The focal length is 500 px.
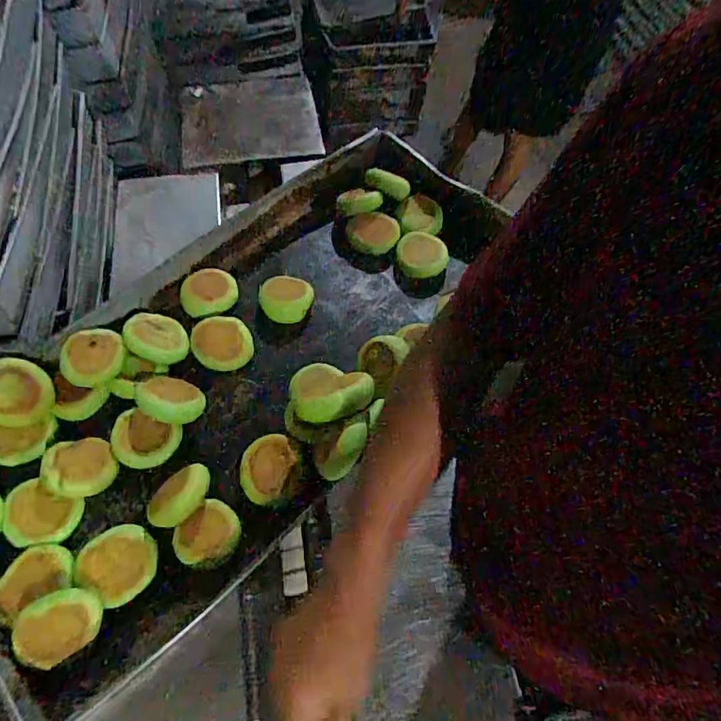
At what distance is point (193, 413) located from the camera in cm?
60.5

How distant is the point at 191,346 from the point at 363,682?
1.434 feet

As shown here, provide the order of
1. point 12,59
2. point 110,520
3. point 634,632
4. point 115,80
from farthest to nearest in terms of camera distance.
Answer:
point 115,80 → point 12,59 → point 110,520 → point 634,632

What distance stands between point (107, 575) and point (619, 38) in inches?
33.61

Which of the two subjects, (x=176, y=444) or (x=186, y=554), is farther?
(x=176, y=444)

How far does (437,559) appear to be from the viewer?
0.562 metres

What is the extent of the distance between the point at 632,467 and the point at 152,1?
97.9 cm

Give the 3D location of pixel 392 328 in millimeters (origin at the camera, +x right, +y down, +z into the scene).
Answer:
(45, -46, 714)

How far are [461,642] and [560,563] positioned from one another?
134mm

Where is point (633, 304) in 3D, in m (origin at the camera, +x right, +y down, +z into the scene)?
(0.290, -0.059, 0.536)

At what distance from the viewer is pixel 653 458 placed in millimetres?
535

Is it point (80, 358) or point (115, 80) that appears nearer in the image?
point (80, 358)

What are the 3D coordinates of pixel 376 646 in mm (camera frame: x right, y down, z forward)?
(17, 304, 537)

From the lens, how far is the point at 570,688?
0.499 m

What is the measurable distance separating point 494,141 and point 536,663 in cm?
68.0

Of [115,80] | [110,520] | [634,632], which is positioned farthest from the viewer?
[115,80]

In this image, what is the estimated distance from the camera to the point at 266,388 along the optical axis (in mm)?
662

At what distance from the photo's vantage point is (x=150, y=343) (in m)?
0.640

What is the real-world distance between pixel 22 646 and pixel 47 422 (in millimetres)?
242

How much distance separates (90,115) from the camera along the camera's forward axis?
3.104ft

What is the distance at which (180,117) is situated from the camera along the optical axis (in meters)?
1.020

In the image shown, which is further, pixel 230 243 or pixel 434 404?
pixel 230 243

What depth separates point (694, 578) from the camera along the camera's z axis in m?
0.497
